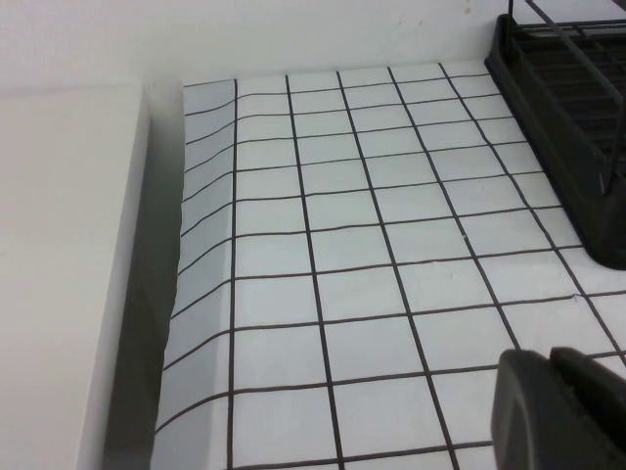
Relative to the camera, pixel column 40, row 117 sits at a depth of 483 millimetres.
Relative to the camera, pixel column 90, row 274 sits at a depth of 341 millimetres.
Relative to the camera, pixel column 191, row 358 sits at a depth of 300 millimetres.
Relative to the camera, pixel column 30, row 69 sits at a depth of 502 millimetres.
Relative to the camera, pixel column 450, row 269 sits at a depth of 336 millimetres.
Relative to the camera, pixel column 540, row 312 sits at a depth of 311 millimetres.
